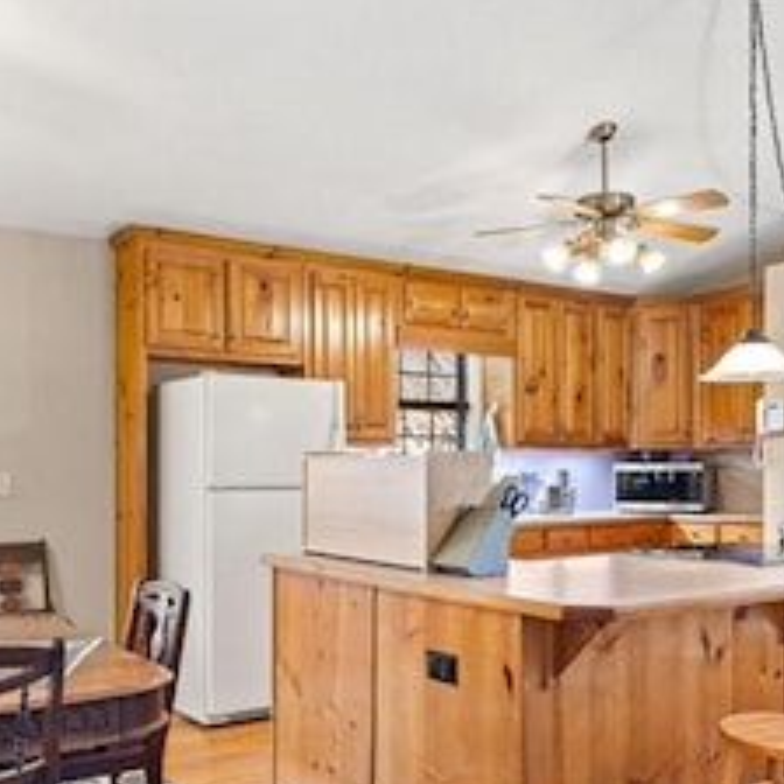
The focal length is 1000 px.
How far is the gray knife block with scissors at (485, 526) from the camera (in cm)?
289.3
